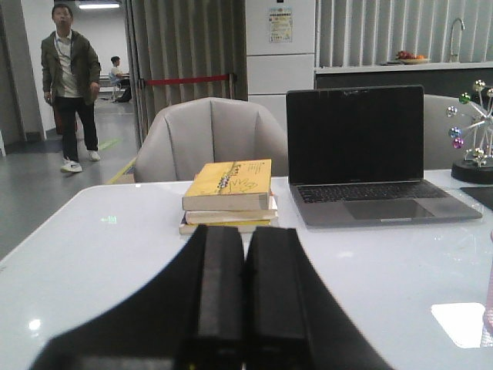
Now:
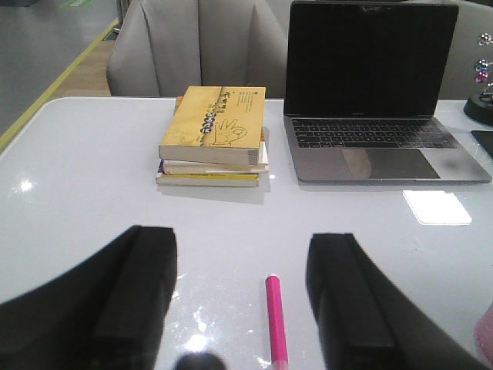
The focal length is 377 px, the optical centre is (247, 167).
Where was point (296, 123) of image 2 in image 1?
[301, 189]
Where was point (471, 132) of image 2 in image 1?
[460, 189]
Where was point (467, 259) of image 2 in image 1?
[469, 269]
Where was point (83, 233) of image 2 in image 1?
[115, 270]
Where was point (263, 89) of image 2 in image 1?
[269, 160]
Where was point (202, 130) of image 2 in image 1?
[219, 186]
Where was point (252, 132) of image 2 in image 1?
[261, 184]
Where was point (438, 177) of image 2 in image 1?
[433, 216]
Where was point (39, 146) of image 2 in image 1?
[76, 216]
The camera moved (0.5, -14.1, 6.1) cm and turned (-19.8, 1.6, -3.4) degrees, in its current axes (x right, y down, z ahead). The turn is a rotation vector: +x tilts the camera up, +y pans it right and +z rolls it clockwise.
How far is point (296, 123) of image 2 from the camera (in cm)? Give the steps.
In image 1: (301, 189)
Lens distortion: small
Without the rotation = (301, 189) rotated by (19.8, -1.6, 3.4) degrees = (295, 59)
Disparity in y = 59 - 123 = -64 px
Pixels from centre = 59 - 167 = -108 px
Depth = (focal length * move down - pixels from centre * move ahead) / disparity = (377 * (-14.1) - (-108) * 6.1) / (-64) = (-5315.7 - (-658.8)) / (-64) = -4656.9 / (-64) = 72.8 cm
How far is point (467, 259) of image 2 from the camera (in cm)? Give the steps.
In image 1: (469, 269)
Lens distortion: small
Without the rotation = (469, 269) rotated by (19.8, -1.6, 3.4) degrees = (445, 148)
Disparity in y = 148 - 259 = -111 px
Pixels from centre = 148 - 167 = -19 px
Depth = (focal length * move down - pixels from centre * move ahead) / disparity = (377 * (-14.1) - (-19) * 6.1) / (-111) = (-5315.7 - (-115.9)) / (-111) = -5199.8 / (-111) = 46.8 cm
